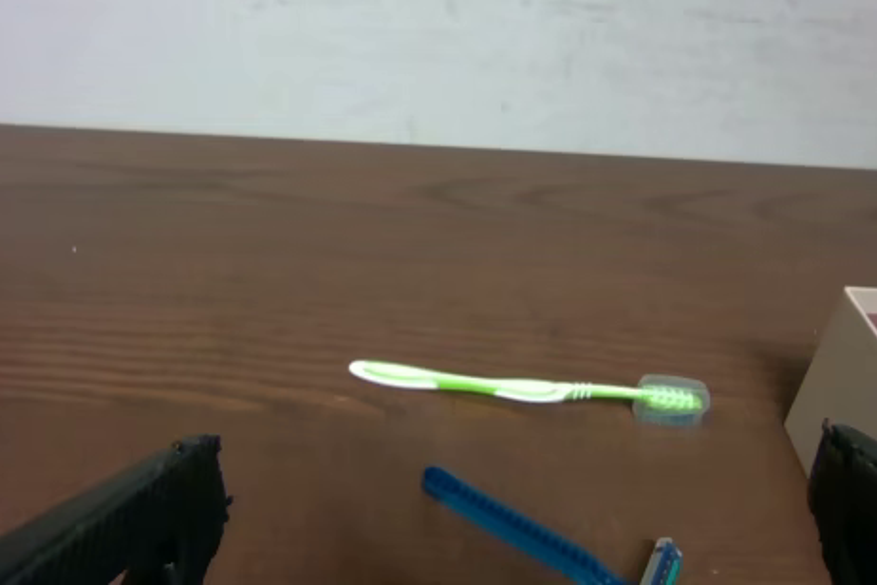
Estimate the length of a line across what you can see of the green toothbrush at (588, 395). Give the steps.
True span ≈ 17.5 cm
Opposite edges: (381, 384), (709, 402)
Span in the image = √((709 - 381)² + (402 - 384)²) = 328 px
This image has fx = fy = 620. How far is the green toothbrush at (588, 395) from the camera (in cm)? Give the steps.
Depth = focal length × true span / span in the image = 620 × 17.5 / 328 = 33.1 cm
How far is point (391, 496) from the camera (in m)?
0.280
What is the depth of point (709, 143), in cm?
61.8
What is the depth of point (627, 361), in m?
0.366
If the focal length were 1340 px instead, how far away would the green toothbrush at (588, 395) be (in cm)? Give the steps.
Depth = focal length × true span / span in the image = 1340 × 17.5 / 328 = 71.5 cm
